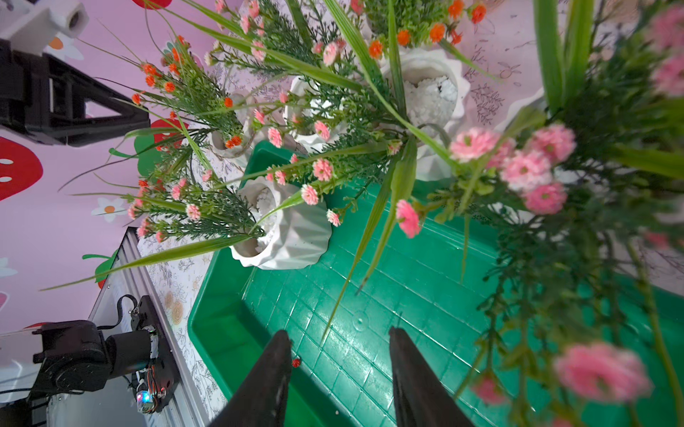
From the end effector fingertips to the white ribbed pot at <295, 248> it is fifteen centimetres.
